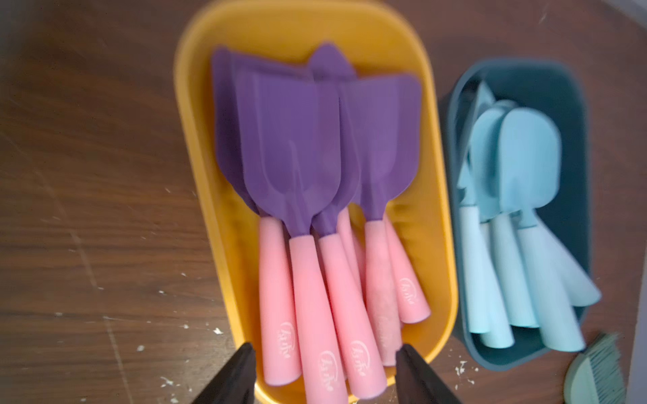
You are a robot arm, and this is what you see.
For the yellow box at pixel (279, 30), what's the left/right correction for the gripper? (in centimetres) 2.9 centimeters left
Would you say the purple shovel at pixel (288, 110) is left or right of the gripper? left
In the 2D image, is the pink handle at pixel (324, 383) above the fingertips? no
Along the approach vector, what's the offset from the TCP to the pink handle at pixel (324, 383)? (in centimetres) about 1.8 centimeters
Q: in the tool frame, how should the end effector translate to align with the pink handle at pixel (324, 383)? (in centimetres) 0.1 centimeters right; 6.3 centimeters down
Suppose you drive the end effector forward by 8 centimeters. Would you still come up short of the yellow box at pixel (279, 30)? yes
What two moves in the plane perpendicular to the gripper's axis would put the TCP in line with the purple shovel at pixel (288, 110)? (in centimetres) 2.3 centimeters left; 7.6 centimeters up
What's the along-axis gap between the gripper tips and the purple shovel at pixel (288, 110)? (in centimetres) about 10.1 centimeters
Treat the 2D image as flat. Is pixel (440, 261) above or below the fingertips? above
